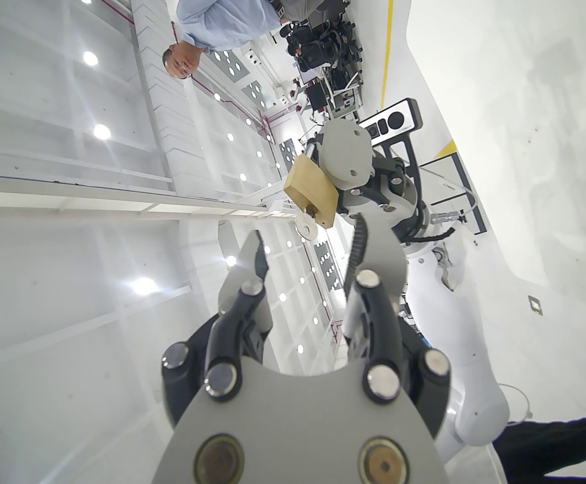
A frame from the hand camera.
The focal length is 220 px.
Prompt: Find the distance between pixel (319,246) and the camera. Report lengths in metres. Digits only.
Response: 7.347

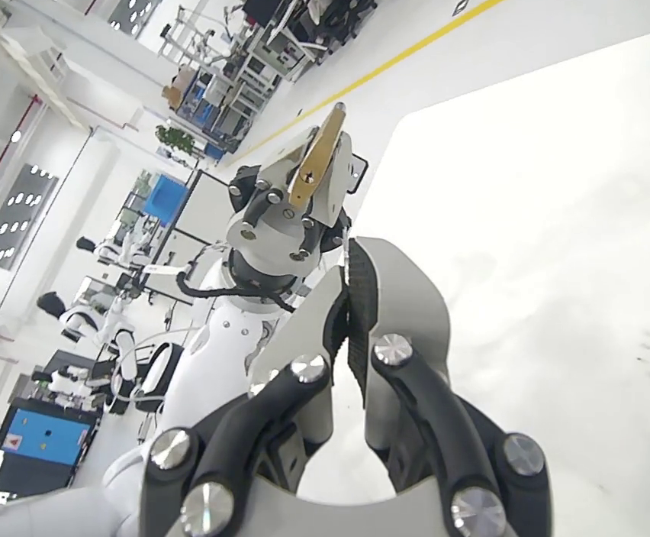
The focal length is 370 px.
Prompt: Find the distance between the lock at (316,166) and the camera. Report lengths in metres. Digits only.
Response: 0.208

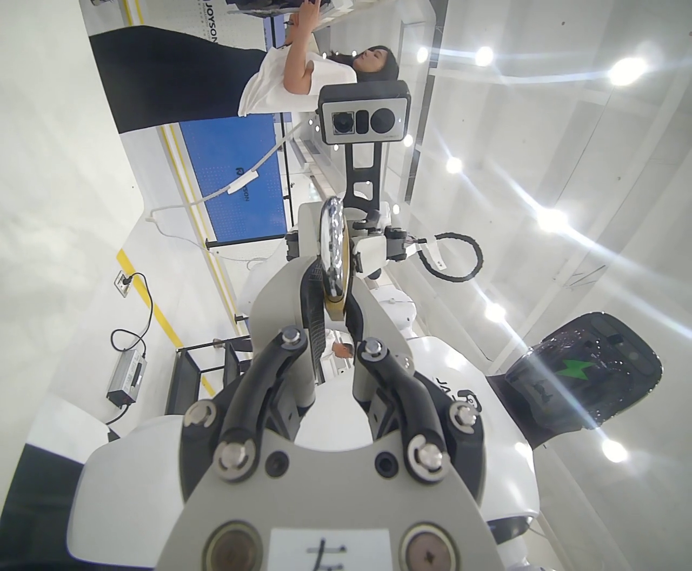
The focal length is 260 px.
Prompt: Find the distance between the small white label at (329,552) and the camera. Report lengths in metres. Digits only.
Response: 0.047

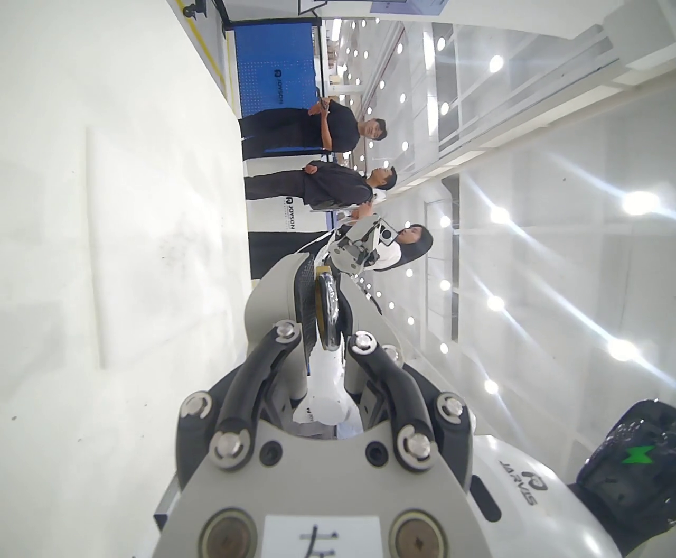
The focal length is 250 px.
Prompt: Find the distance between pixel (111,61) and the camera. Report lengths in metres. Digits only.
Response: 0.211

